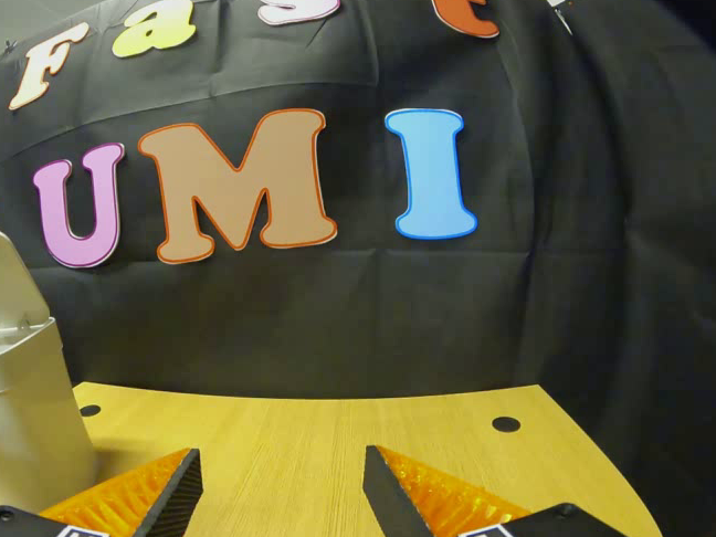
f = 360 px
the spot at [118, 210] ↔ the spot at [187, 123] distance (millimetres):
262
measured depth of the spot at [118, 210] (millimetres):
663
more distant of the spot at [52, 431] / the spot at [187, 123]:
spot at [187, 123]
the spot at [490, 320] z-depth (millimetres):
751
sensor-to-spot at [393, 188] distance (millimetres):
698
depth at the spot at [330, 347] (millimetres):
745
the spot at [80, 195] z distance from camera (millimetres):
649
